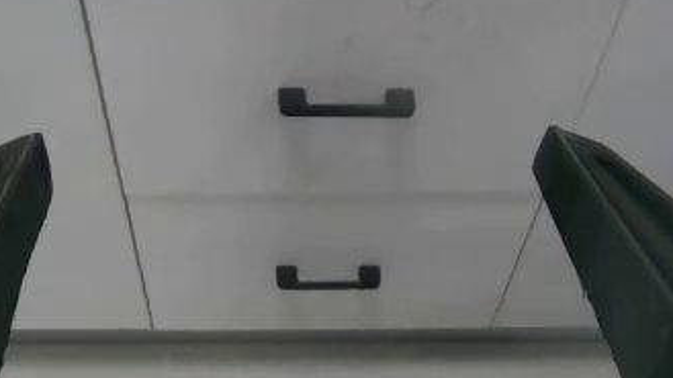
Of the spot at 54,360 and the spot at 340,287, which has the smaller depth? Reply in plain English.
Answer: The spot at 340,287 is closer to the camera.
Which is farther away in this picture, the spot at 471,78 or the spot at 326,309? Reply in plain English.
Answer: The more distant is the spot at 326,309.
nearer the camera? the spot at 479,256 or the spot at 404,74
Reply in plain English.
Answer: Closer: the spot at 404,74
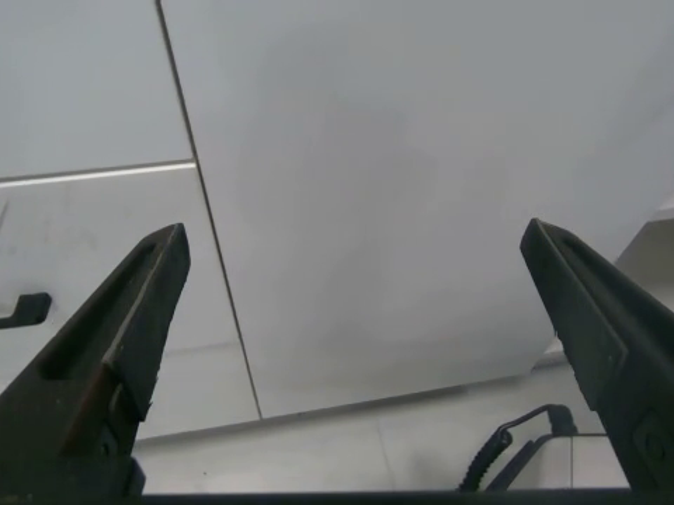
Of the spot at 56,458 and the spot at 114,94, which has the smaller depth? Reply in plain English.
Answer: The spot at 56,458 is closer to the camera.
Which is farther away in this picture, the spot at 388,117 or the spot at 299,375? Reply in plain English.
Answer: The more distant is the spot at 299,375.
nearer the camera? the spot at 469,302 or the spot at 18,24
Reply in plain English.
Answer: Closer: the spot at 18,24
